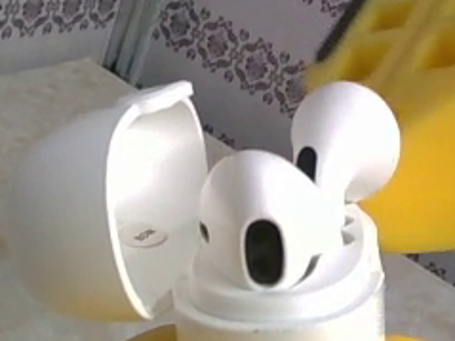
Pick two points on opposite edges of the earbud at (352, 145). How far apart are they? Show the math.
Actual size ≈ 1.4 cm
Edges: (305, 98), (387, 180)
Size in pixels = √((387 − 305)² + (180 − 98)²) = 116 px
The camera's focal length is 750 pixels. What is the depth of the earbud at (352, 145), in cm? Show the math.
Distance from the camera = focal length × actual size ÷ size in pixels = 750 × 1.4 ÷ 116 = 9.1 cm
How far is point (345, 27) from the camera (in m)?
0.145
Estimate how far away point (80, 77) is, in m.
0.876
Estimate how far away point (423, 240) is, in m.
0.112
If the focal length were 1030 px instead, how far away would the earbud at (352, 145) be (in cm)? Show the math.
Distance from the camera = focal length × actual size ÷ size in pixels = 1030 × 1.4 ÷ 116 = 12.4 cm
